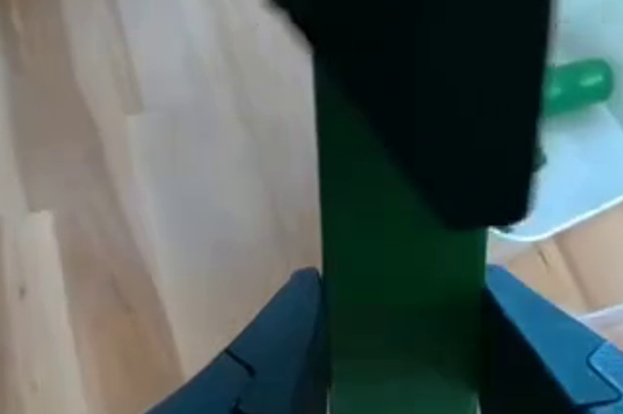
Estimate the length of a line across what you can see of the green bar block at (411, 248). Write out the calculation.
True size ≈ 2.4 cm
Edge pixels: (324, 252), (486, 245)
Size in the image = √((486 - 324)² + (252 - 245)²) = 162 px
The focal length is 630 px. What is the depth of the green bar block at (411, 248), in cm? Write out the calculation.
Distance = focal length × true size / size in the image = 630 × 2.4 / 162 = 9.3 cm
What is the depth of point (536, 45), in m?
0.067
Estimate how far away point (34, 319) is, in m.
0.293
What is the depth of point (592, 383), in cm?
6.6
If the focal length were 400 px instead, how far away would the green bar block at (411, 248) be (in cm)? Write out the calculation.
Distance = focal length × true size / size in the image = 400 × 2.4 / 162 = 5.9 cm
